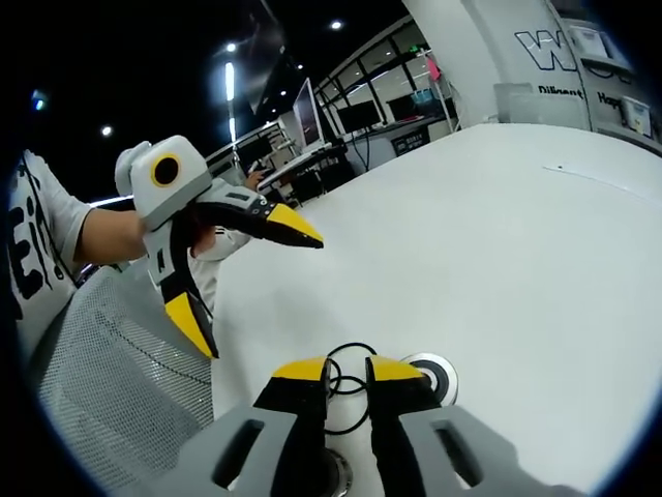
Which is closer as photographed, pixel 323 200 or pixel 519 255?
pixel 519 255

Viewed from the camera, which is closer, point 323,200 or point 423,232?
point 423,232

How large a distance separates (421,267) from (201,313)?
0.19 m

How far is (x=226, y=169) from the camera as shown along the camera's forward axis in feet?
14.49

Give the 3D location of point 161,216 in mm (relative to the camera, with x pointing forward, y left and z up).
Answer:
(141, 155, 32)

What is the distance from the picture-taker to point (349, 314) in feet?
0.61

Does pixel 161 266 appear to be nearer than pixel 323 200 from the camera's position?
Yes

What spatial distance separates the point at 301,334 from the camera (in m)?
0.19

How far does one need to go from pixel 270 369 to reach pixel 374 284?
0.409 ft

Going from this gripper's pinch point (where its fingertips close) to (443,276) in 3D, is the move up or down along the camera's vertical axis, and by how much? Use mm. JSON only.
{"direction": "up", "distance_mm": 42}

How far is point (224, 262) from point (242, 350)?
33.8 cm

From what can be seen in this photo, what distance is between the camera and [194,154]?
0.14 m

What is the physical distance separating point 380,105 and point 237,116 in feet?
9.43

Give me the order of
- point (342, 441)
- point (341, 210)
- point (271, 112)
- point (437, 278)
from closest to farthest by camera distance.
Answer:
point (342, 441)
point (437, 278)
point (341, 210)
point (271, 112)

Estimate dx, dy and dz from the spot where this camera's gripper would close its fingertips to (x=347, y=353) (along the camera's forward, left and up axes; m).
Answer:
(0.027, -0.001, -0.013)

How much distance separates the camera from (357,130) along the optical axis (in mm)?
2379

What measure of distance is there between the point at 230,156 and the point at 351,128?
11.864 ft

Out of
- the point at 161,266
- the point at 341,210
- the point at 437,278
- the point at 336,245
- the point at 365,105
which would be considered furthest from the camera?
the point at 365,105

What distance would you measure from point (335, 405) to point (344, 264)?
6.36 inches

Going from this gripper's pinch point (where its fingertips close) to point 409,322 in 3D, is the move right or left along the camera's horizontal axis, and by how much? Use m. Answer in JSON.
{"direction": "right", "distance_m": 0.047}

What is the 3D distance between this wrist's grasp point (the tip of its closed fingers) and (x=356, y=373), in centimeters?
2.4

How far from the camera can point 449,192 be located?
0.30m

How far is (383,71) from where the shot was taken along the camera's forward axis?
2.79m

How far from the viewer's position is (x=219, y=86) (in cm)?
229.6

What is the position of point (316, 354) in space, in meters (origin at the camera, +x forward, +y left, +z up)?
(0.163, 0.020, -0.081)

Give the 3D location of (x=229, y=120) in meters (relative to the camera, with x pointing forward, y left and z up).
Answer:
(3.500, 2.315, 2.773)

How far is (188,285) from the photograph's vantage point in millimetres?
133
